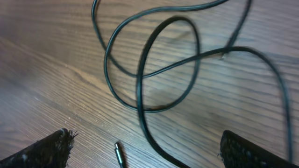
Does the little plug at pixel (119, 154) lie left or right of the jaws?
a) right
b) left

b

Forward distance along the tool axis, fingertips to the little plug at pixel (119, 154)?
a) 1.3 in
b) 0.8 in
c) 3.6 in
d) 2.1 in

c

